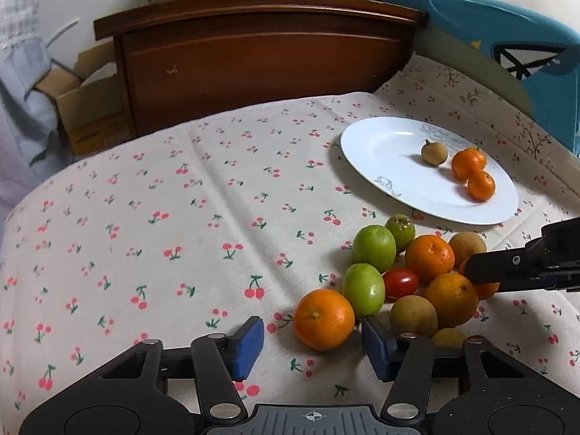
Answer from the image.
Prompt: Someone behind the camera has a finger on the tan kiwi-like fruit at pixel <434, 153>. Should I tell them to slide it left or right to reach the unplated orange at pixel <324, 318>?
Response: left

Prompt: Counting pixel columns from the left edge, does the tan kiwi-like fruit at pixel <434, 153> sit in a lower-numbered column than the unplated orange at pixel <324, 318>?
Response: no

